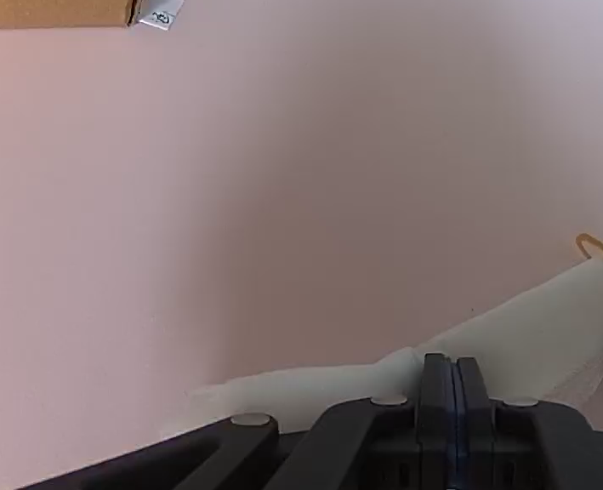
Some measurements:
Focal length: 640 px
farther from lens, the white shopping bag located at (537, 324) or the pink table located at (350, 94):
the pink table
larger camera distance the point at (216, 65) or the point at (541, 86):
the point at (541, 86)
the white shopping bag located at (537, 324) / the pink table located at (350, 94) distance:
4.0 inches
